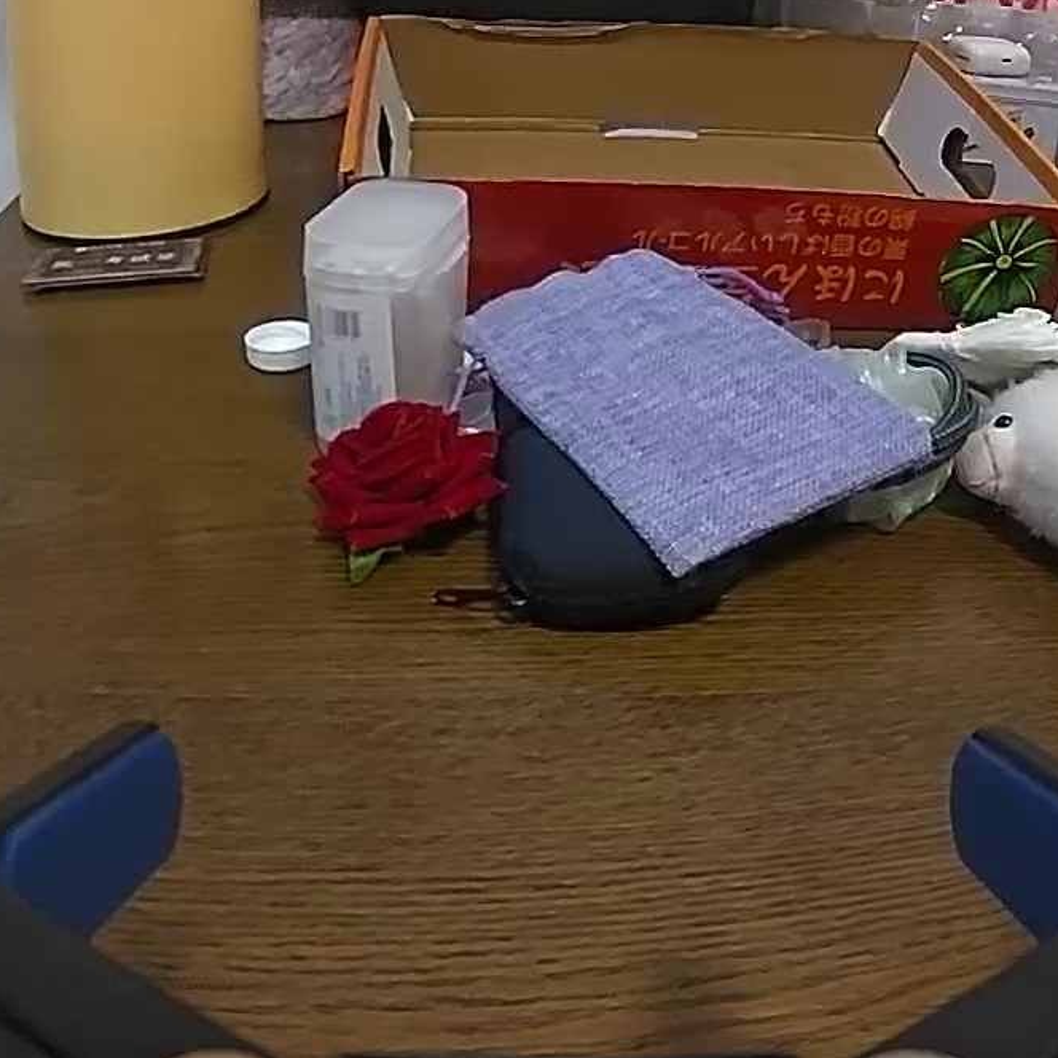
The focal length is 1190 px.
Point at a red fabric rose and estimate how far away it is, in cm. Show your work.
Location: (403, 474)
Edges: (320, 505), (487, 433)
Span in the image = sqrt((487 - 320)^2 + (505 - 433)^2) = 182 px
Physical span: about 5.7 cm
Distance from the camera = focal length * physical span / span in the image = 1190 * 5.7 / 182 = 37.3 cm
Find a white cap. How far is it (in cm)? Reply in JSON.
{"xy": [262, 336], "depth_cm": 46.4}
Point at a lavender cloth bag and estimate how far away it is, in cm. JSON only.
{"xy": [695, 408], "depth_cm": 35.9}
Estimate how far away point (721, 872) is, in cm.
25.9
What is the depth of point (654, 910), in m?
0.25
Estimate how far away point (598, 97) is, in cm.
67.4
